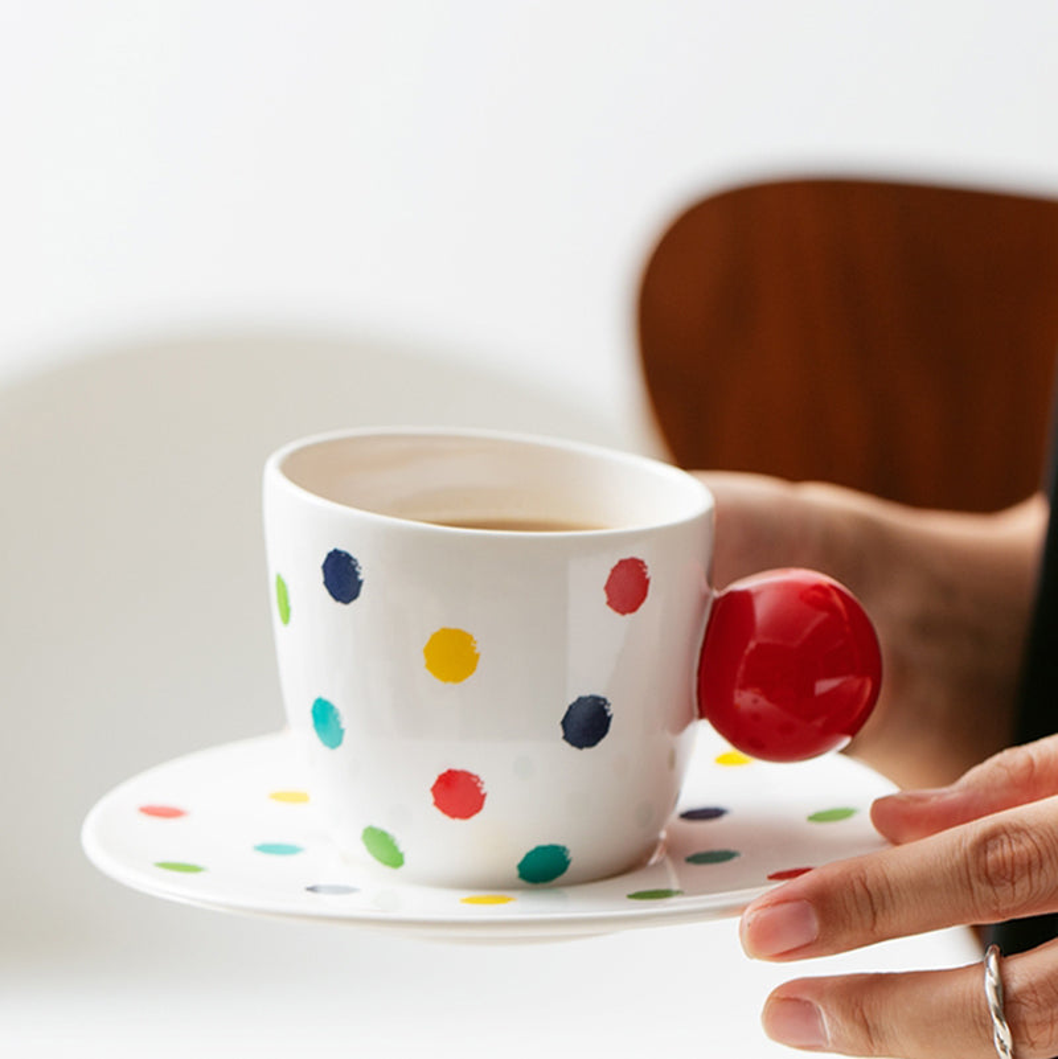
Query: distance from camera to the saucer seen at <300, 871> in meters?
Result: Approximately 0.433 m
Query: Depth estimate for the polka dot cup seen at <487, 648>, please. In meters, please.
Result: Approximately 0.419 m
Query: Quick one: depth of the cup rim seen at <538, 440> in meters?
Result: Approximately 0.483 m
